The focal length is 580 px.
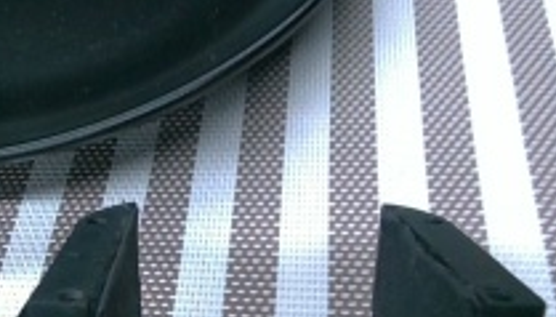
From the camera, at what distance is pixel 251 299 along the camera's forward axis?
0.413 feet

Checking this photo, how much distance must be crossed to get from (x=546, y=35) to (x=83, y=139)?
0.123 metres

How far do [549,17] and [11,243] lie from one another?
6.06 inches

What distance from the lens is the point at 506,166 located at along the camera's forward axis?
0.142 meters

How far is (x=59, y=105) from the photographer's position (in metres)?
0.141

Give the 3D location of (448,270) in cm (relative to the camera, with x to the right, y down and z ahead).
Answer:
(2.2, 1.5, 7.9)

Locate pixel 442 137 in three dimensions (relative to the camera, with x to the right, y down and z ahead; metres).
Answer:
(0.040, -0.005, 0.148)

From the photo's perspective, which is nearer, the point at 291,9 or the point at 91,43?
the point at 291,9

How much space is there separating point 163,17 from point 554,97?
0.348ft

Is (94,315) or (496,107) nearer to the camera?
(94,315)

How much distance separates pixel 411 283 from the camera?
0.087 metres

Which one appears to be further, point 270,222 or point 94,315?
point 270,222

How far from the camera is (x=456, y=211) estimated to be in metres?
0.136

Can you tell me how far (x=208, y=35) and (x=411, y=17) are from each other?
59 millimetres

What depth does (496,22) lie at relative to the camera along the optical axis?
0.168m

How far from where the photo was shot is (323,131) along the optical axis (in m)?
0.151

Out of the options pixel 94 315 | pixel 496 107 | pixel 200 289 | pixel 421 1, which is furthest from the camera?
pixel 421 1

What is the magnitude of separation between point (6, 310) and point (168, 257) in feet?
0.133

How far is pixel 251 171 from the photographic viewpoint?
5.73 inches

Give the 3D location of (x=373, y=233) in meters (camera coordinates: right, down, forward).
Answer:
(0.021, 0.017, 0.134)

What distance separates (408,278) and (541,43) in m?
0.101

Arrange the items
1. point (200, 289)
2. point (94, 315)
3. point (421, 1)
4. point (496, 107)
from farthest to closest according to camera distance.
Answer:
1. point (421, 1)
2. point (496, 107)
3. point (200, 289)
4. point (94, 315)

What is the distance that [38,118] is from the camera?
135 mm
